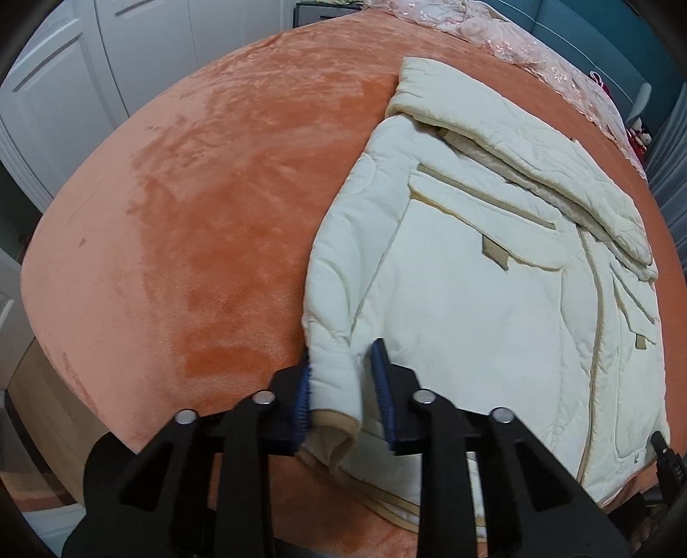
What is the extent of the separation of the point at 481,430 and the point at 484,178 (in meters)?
0.218

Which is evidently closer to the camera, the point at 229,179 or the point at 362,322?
the point at 362,322

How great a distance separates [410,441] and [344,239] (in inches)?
3.94

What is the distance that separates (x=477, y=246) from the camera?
166 mm

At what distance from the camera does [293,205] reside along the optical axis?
18.5 cm

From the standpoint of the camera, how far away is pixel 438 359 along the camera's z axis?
0.124 meters

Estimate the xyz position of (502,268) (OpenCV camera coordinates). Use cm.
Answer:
(11.1, -0.8, 16.1)

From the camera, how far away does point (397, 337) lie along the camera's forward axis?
0.418 ft

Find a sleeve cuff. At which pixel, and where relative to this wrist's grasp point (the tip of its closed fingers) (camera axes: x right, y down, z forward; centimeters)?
(335, 386), offset (-0.3, 0.6, -3.7)

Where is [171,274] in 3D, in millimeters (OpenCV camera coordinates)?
(-112, -4, 147)

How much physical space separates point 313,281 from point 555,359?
17.1 cm

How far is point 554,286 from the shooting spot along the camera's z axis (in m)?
0.164

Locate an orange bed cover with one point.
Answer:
(193, 215)

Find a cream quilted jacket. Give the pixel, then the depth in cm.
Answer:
[472,301], 14.2 cm

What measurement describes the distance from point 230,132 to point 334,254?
0.194 metres

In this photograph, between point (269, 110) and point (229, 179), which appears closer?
point (229, 179)

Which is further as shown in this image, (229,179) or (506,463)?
(229,179)

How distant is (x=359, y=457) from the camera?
0.103 metres

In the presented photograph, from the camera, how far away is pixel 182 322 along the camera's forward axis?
0.136 metres

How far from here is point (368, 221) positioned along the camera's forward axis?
148 mm
